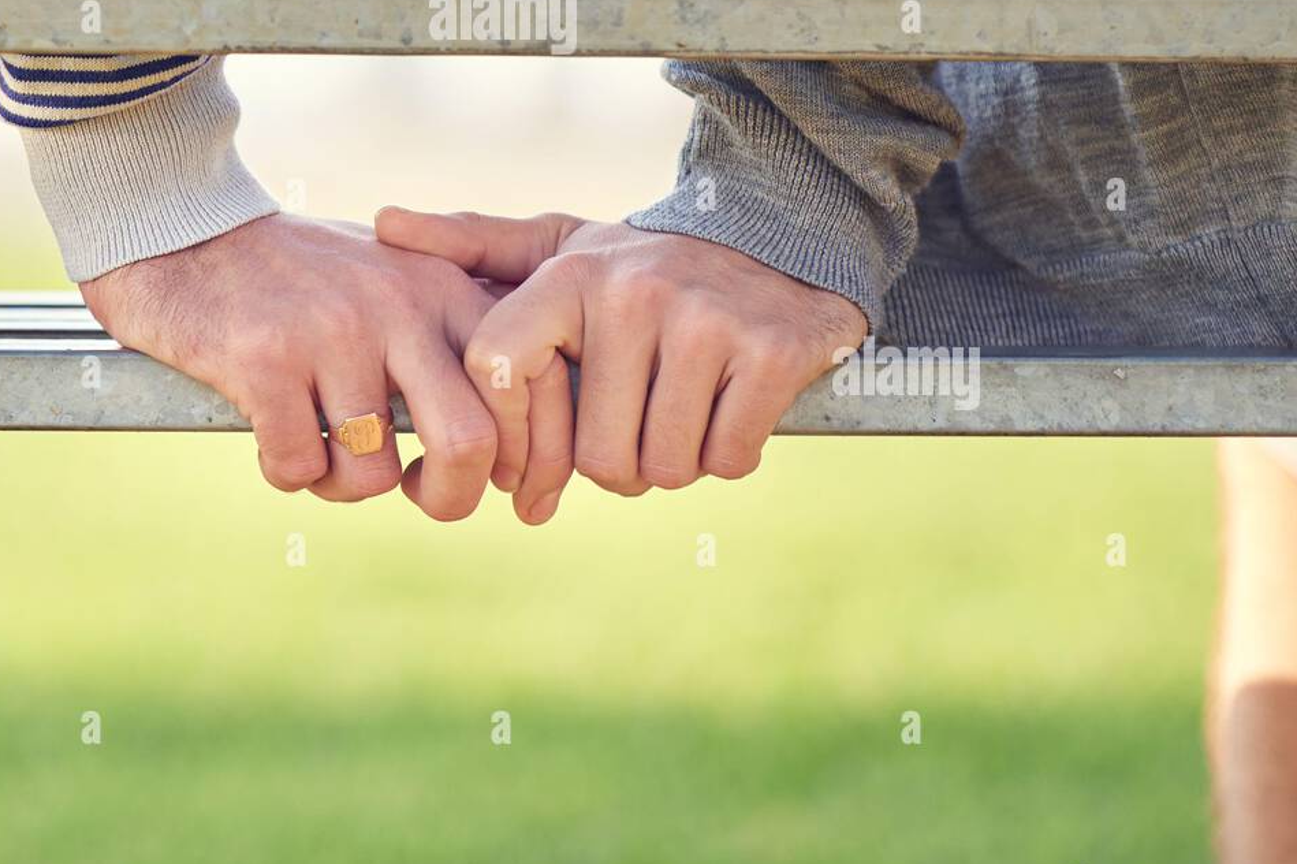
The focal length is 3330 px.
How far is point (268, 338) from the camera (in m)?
1.274
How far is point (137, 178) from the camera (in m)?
1.327
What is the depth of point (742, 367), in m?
1.289
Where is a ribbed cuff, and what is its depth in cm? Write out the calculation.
Location: (778, 208)
Edges: (684, 155), (898, 272)
Apparent size = sqrt((898 - 684)**2 + (272 - 155)**2) = 244 px
Actual size ~ 10.2 cm
Distance = focal length * actual size / apparent size = 3330 * 10.2 / 244 = 139.2 cm
